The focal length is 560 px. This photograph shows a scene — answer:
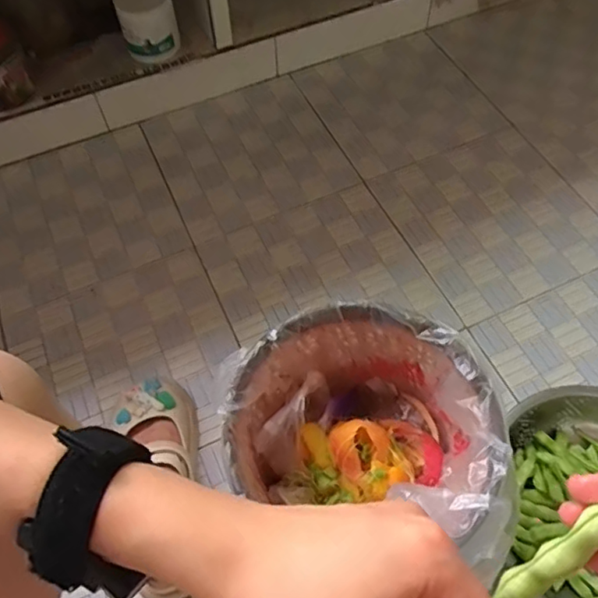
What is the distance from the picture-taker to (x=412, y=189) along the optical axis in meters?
0.924

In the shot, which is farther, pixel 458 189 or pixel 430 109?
pixel 430 109

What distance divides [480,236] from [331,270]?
0.245 m

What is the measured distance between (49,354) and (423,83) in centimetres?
81.5

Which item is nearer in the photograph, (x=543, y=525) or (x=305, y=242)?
(x=543, y=525)

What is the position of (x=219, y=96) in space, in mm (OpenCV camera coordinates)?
(-143, -365, 1004)

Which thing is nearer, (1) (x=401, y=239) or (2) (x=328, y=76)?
(1) (x=401, y=239)

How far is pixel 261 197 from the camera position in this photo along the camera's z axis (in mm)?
924

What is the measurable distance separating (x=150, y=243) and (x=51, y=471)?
0.716 m

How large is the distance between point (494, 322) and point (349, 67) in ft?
1.892

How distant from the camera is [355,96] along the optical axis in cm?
104.1

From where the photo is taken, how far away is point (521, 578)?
0.248m

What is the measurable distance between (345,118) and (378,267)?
32.7 cm

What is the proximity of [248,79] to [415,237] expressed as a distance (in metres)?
0.434

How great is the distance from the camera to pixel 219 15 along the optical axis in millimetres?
920

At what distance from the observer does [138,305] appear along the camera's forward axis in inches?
32.90

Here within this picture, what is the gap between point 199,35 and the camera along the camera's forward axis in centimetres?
92.6

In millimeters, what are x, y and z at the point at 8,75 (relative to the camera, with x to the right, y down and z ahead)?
(-440, -339, 841)

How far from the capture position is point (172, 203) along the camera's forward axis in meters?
0.922

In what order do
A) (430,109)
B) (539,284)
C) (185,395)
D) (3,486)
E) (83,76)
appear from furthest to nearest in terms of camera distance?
(430,109) → (83,76) → (539,284) → (185,395) → (3,486)

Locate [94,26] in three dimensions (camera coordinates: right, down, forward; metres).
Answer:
(-0.341, -0.456, 0.925)

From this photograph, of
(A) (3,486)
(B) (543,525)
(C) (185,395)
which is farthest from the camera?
(C) (185,395)

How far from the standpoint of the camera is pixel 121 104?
3.085ft
